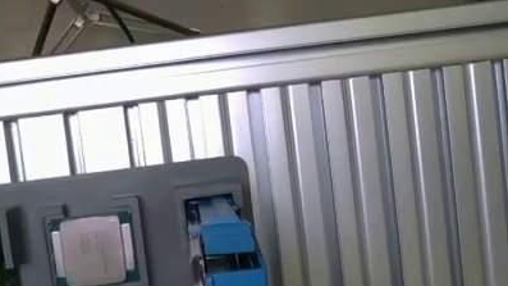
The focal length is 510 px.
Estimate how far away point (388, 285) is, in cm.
33.9
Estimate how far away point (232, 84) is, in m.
0.338
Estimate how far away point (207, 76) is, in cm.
33.9
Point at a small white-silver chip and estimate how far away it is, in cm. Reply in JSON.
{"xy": [90, 239], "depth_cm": 31.7}
